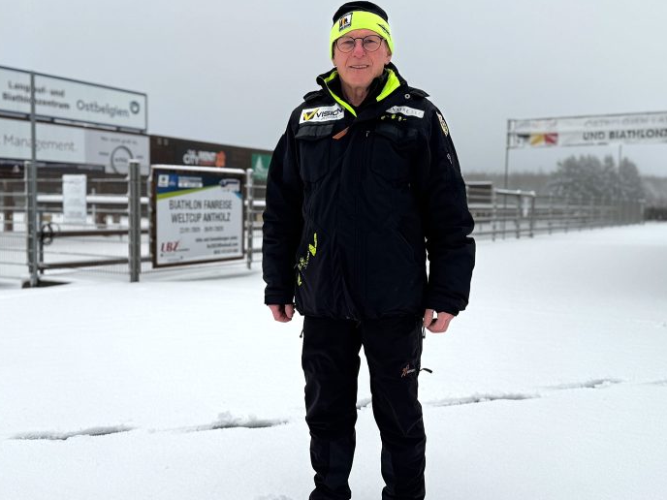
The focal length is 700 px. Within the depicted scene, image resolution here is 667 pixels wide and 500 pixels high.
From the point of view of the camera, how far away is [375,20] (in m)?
2.02

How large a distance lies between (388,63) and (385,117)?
0.20 m

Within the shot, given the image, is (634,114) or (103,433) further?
(634,114)

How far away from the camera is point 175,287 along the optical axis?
772 centimetres

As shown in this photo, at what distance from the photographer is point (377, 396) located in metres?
2.09

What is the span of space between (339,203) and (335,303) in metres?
0.29

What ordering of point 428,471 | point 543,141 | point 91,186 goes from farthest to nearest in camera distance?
point 543,141 > point 91,186 > point 428,471

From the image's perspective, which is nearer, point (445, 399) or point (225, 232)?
point (445, 399)

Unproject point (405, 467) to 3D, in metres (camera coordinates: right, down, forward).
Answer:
(0.21, 0.64, 2.04)

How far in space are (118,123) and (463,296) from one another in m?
28.7

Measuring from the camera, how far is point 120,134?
27.0 m

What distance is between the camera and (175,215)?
333 inches

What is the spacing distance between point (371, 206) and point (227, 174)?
7.35 m

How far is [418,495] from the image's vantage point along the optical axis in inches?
80.3

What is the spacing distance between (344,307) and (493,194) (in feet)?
52.3

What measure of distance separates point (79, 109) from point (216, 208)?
20861 mm

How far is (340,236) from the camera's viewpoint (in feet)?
6.56

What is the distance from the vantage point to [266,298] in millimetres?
2225

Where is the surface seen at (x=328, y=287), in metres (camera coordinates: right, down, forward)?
(-0.02, 0.11, 2.01)

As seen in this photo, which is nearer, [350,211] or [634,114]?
[350,211]

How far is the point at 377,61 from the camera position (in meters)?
2.03

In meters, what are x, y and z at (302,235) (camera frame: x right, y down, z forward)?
(-0.09, -0.04, 2.14)

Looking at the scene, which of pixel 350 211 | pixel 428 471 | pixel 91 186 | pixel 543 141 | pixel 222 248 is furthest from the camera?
pixel 543 141
